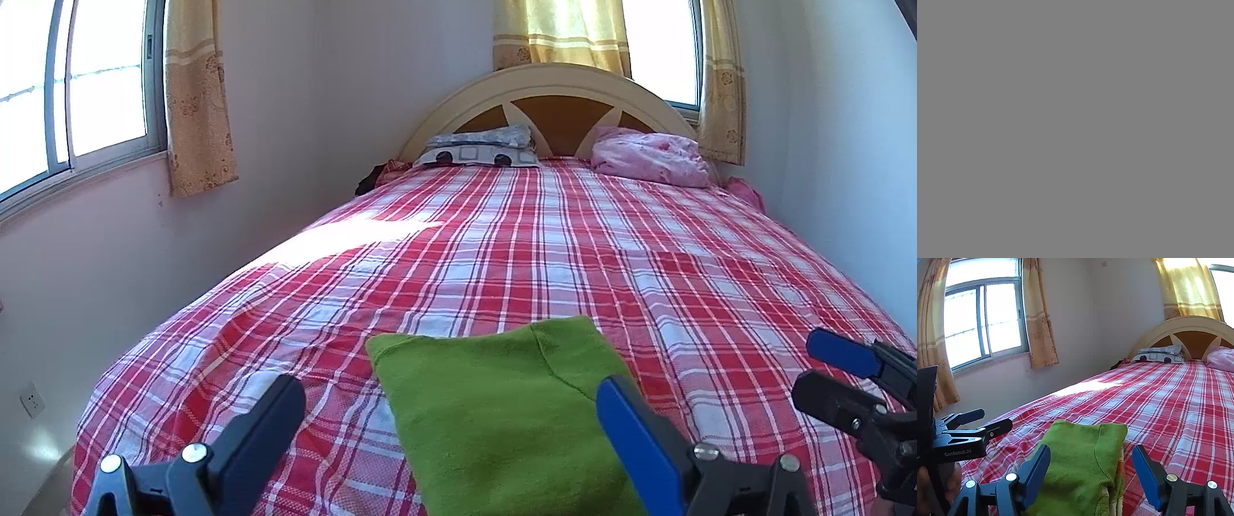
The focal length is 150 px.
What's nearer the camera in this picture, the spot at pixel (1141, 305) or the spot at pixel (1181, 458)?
Pretty sure it's the spot at pixel (1181, 458).
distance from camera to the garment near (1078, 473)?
Roughly 0.218 m.
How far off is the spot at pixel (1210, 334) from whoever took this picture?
Looks like 1.071 m.
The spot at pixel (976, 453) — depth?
Roughly 0.107 m.
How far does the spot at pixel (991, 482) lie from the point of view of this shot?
0.281 m or so.
